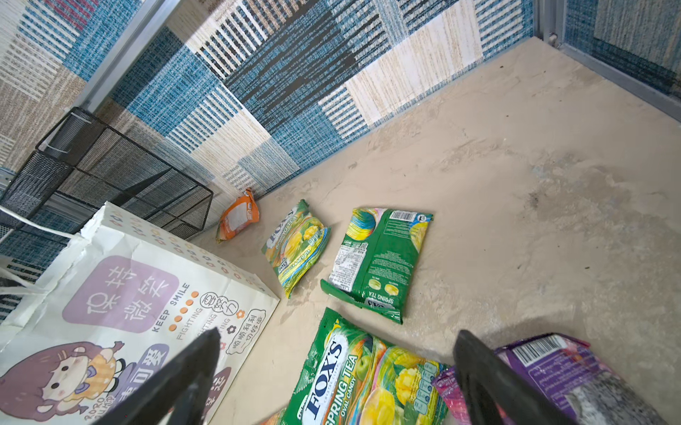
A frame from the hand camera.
In a top-to-bottom list of what's in the photo, would the green pouch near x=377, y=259 be placed ahead of the purple snack? Yes
To make space for a caption beside the green pouch, away from the purple snack, should the image be padded on the right or left edge? Left
Compared with the green pouch, does the purple snack need the focus ring turned more toward infinity? No
If the arm drove the camera straight at either of the green pouch or the purple snack at the same speed, which would leave more time to stop before impact? The green pouch
Which direction would be a mistaken instruction for sliding from the green pouch over to the purple snack in this image, right or left? Left
Counting pixel rows from the top of the image, which of the purple snack or the green pouch has the higher row index? The purple snack
